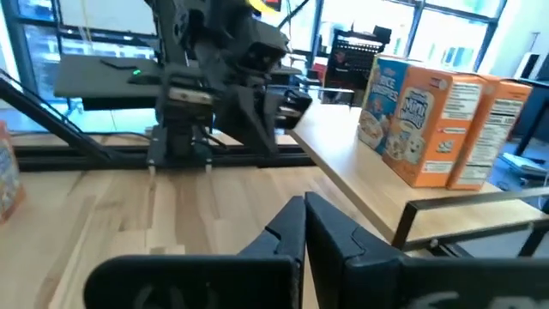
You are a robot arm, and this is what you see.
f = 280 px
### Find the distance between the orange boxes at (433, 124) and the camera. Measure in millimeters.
~285 mm.

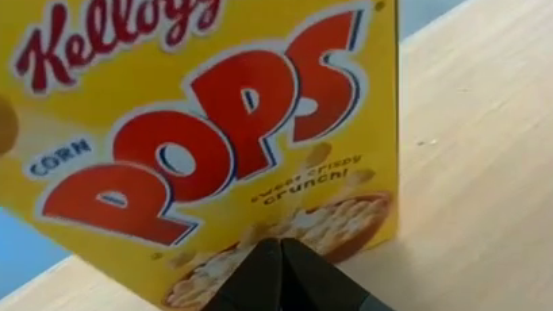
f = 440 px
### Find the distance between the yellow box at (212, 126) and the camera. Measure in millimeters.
~76 mm.

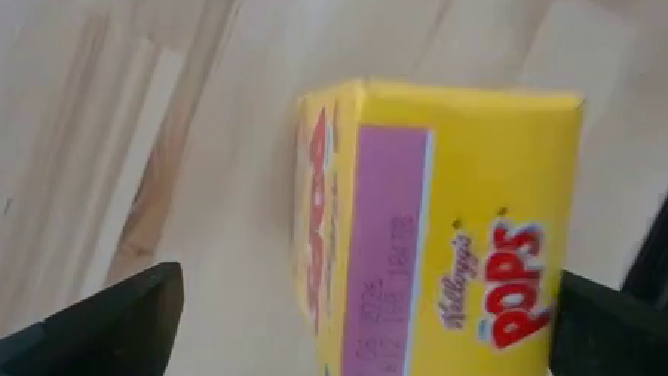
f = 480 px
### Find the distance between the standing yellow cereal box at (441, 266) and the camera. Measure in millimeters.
~83 mm.

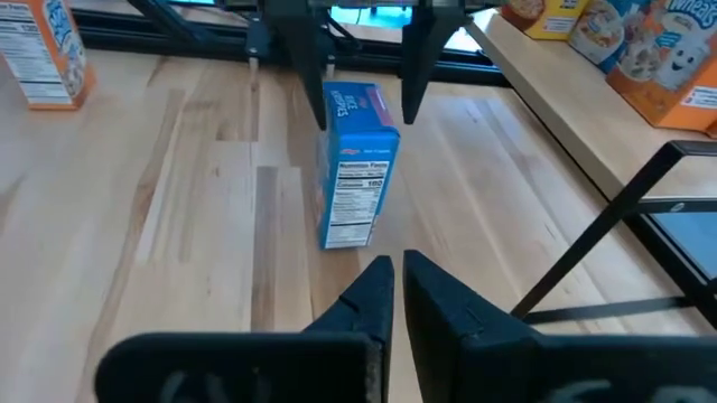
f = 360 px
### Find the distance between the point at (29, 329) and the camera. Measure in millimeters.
~230 mm.

